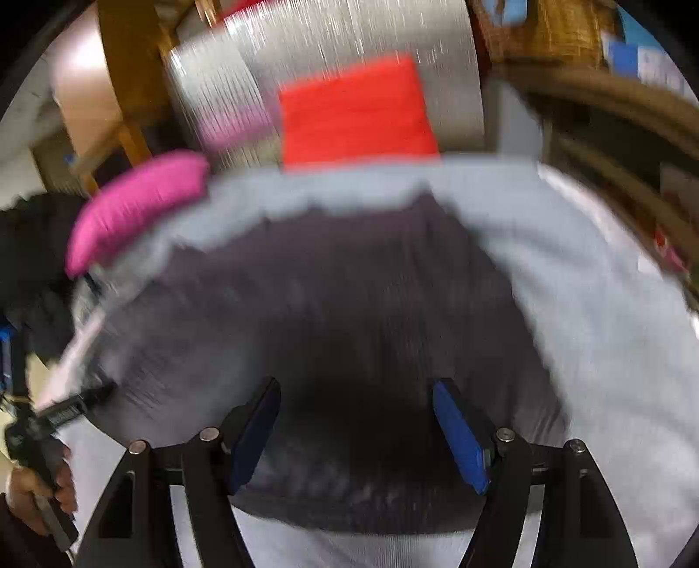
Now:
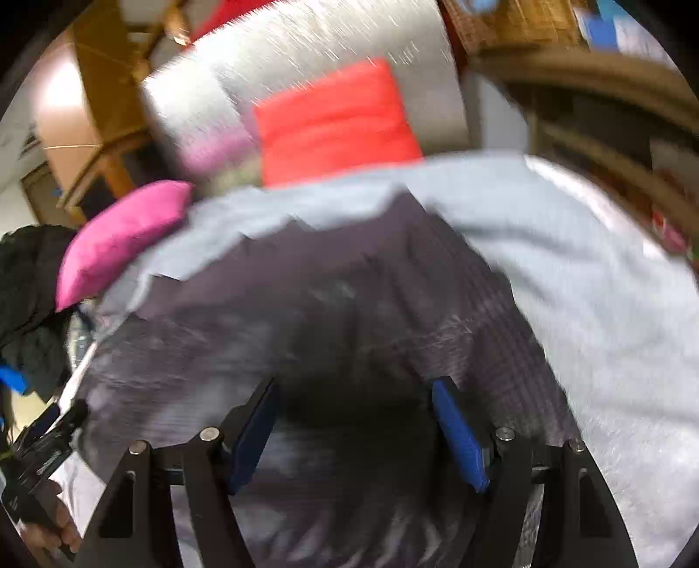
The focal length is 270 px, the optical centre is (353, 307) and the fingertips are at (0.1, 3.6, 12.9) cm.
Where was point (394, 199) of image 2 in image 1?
[413, 192]
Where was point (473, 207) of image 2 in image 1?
[484, 207]
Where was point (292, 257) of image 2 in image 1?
[312, 241]
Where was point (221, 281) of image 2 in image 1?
[240, 258]
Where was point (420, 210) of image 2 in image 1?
[435, 207]
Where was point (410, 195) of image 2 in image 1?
[428, 189]
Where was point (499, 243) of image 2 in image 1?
[505, 243]
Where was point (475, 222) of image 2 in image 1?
[484, 222]
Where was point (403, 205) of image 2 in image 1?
[421, 198]
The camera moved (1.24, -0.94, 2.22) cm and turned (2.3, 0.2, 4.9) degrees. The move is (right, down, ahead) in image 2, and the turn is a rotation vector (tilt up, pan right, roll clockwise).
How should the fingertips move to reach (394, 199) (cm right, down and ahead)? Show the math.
Match in image 1: (413, 192)
Lens distortion: small
Without the rotation = (413, 192) rotated by (-2.3, -0.2, -4.9) degrees = (402, 200)
Parallax in x = 402 - 394 = 8 px, too small to triangulate
Depth ≈ 25.7 cm
Right of the camera ≈ 4.2 cm
Down from the camera ≈ -10.9 cm
Offset = (right, down, depth) - fingertips = (4.2, -10.9, 25.7) - (0.1, 3.6, 12.9) = (4.1, -14.5, 12.8) cm
Is that point where the fingertips would close? no
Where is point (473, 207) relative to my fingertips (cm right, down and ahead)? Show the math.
Match in image 1: (484, 207)
Lens distortion: too large to triangulate
Depth ≈ 27.0 cm
Right of the camera ≈ 13.6 cm
Down from the camera ≈ -11.4 cm
Offset = (right, down, depth) - fingertips = (13.6, -11.4, 27.0) - (0.1, 3.6, 12.9) = (13.5, -15.0, 14.1) cm
Is that point where the fingertips would close? no
